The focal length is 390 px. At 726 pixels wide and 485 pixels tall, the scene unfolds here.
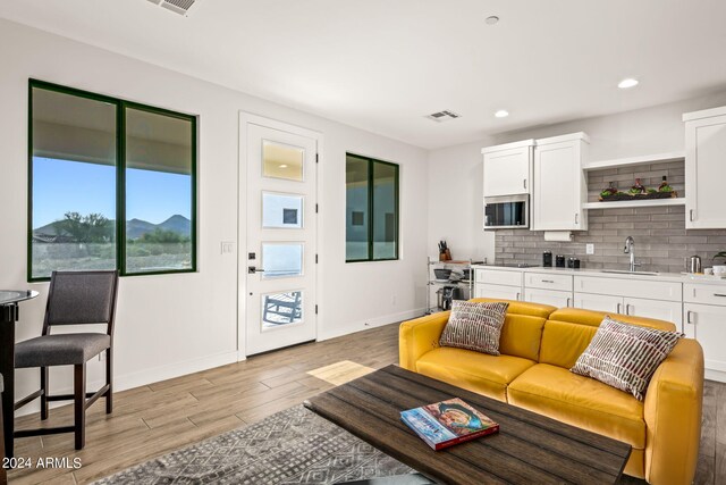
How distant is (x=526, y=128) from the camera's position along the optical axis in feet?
16.9

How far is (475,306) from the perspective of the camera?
293 cm

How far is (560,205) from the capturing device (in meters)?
4.60

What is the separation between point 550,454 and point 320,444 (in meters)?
1.37

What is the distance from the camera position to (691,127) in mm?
3727

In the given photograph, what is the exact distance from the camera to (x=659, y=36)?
2.83 m

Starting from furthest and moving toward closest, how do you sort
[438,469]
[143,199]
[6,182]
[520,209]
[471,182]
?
[471,182] → [520,209] → [143,199] → [6,182] → [438,469]

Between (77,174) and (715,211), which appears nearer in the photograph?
(77,174)

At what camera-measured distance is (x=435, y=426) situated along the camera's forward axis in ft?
5.19

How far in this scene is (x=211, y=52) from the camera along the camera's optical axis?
313 cm

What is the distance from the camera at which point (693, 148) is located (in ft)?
12.2

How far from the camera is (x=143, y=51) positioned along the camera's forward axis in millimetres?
3105

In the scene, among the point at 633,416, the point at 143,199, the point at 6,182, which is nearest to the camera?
the point at 633,416

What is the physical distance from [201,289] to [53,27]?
225cm

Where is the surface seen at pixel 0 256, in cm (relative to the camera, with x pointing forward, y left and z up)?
(259, 243, -9)

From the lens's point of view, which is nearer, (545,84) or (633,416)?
(633,416)

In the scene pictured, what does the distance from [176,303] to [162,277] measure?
0.27 m

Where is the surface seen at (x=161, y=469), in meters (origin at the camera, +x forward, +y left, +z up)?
(2.06, 1.07, -1.21)

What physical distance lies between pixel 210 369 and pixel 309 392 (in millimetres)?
1137

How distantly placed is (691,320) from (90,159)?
5326 millimetres

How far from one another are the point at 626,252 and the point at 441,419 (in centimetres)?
387

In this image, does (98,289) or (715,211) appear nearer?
(98,289)

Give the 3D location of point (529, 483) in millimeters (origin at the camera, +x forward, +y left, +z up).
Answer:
(1271, -548, -793)
